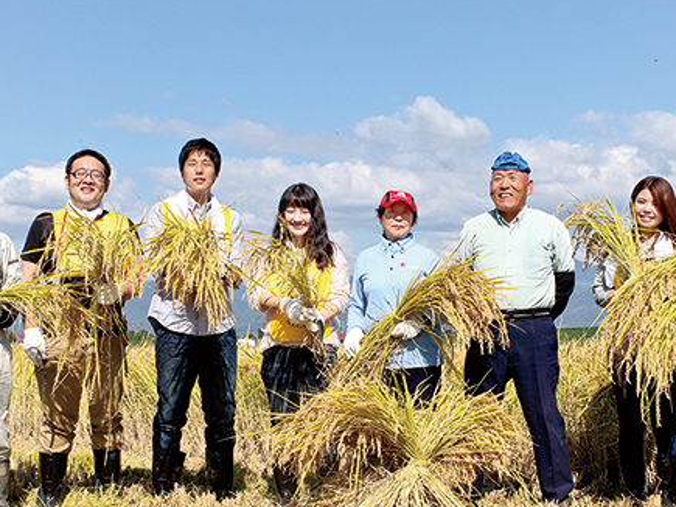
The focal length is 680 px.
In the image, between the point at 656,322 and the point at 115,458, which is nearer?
the point at 656,322

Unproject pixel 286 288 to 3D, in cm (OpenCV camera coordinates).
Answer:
(-29, 20, 382)

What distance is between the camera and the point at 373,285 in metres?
3.81

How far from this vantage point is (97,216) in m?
3.94

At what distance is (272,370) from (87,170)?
1577 millimetres

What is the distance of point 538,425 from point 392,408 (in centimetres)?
88

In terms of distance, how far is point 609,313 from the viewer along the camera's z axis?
11.8 ft

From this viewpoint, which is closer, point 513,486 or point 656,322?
point 656,322

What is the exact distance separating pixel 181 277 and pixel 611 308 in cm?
235

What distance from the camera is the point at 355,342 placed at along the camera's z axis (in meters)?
3.75

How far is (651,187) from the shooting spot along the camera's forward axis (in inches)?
153

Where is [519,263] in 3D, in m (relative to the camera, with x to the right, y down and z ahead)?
(1.00, 0.06, 3.69)

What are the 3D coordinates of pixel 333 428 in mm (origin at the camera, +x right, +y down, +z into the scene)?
(-22, 881, 3413)

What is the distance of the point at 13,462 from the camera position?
16.9ft

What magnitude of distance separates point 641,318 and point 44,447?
3.41 m

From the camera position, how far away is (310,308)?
375 centimetres

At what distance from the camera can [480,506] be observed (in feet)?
11.8

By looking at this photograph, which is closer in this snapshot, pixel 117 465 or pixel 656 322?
pixel 656 322

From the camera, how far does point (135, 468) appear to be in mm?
5012

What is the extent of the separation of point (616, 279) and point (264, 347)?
2.09 metres

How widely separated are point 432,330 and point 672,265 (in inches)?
51.6
